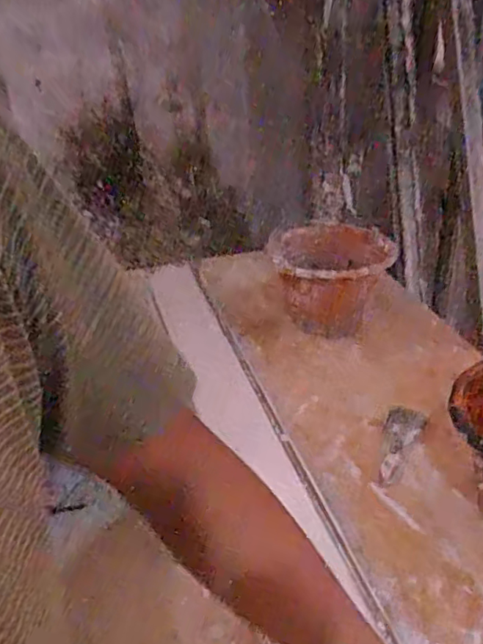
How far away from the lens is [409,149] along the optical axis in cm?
141.8

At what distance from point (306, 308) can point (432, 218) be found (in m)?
0.601

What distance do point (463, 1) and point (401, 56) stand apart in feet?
0.513

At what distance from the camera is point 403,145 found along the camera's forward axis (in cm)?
142.5

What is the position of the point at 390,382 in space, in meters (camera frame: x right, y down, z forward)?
(0.296, 0.120, 1.065)

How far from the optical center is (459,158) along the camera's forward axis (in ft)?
4.383

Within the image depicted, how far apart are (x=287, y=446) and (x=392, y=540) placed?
19.8 centimetres

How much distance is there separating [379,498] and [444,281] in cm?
99.4

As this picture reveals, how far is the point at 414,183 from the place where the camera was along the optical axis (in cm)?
146.9

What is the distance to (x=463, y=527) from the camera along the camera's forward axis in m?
0.676

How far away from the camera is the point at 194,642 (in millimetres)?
597

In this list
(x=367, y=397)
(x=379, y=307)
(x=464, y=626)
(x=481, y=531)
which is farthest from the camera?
(x=379, y=307)

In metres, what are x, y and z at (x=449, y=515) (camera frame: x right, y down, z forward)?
(0.279, 0.259, 0.694)

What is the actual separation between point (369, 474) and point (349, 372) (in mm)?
314

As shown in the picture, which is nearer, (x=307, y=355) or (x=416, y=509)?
(x=416, y=509)

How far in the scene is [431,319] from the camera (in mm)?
1176

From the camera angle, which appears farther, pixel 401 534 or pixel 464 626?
pixel 401 534

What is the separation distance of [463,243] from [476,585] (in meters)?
1.070

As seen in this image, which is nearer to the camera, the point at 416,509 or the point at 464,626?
the point at 464,626

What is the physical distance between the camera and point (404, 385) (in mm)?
1053

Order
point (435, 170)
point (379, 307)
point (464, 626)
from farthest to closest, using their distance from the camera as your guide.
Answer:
point (435, 170), point (379, 307), point (464, 626)

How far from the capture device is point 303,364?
109.8 cm

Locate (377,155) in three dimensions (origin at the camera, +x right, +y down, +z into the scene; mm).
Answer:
(348, -410, 1425)
